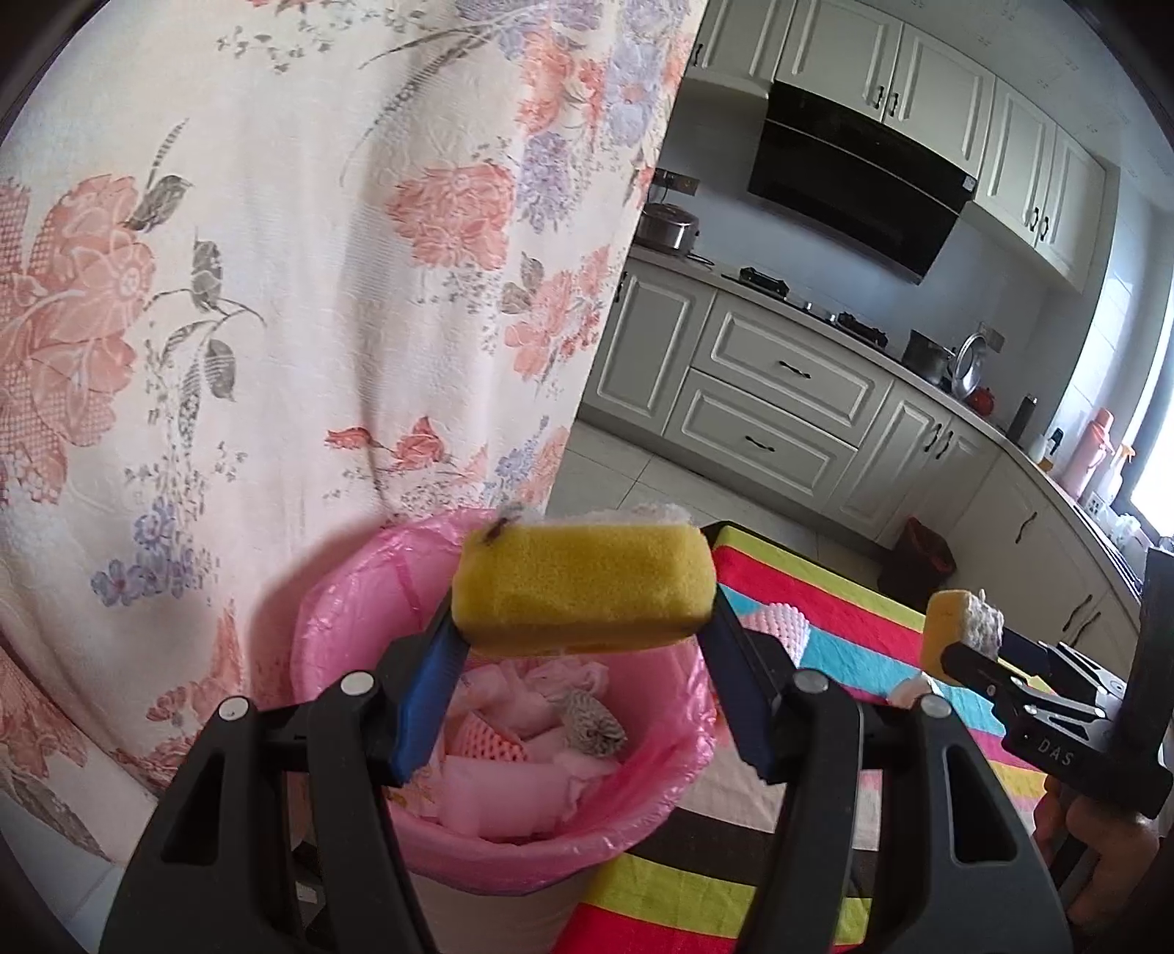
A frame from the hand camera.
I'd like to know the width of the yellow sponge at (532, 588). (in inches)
1.2 inches

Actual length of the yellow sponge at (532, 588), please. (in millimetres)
59 millimetres

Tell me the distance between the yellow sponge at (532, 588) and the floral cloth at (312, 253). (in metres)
0.191 metres

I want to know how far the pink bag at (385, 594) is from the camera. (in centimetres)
29.1 centimetres

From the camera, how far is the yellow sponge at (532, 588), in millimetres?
94 millimetres

